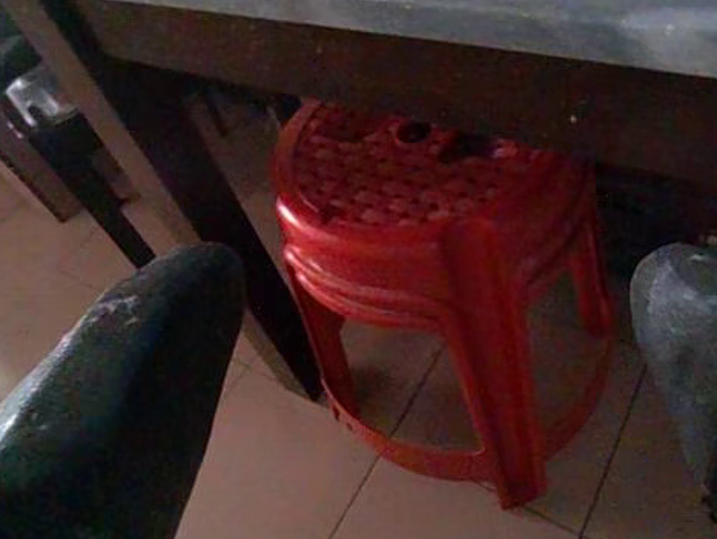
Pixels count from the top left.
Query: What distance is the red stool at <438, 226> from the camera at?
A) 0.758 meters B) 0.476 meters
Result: B
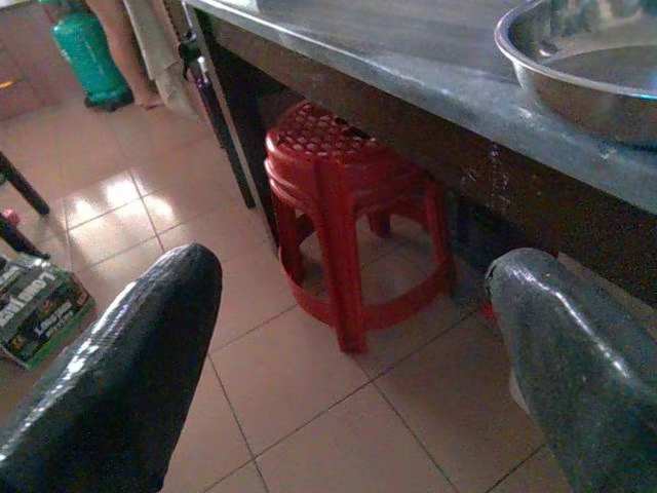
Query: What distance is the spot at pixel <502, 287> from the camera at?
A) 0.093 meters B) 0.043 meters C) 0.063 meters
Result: A
